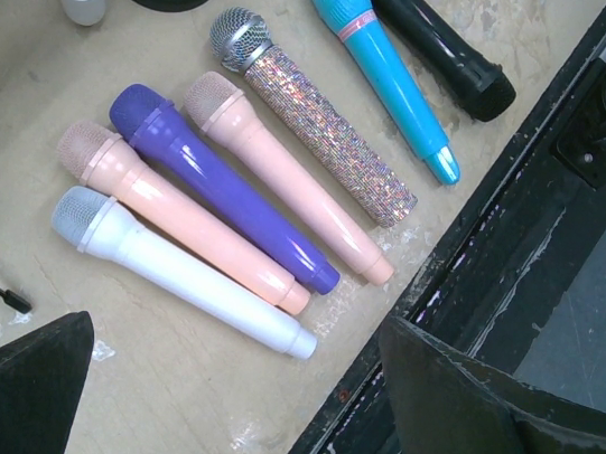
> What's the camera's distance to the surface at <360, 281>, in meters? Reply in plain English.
Along the camera's viewing axis, the surface at <360, 281> is 0.452 meters out.
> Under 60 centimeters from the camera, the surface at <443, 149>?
yes
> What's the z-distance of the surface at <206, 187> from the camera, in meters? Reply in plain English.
The camera is separated from the surface at <206, 187> by 0.384 meters.
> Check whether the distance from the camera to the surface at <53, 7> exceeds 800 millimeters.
no
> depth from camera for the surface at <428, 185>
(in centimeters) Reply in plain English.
The surface at <428, 185> has a depth from the camera of 48.4 centimeters.
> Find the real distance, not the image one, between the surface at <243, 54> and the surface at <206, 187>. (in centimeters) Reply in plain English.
Going straight from the surface at <243, 54> to the surface at <206, 187> covers 11.5 centimeters.
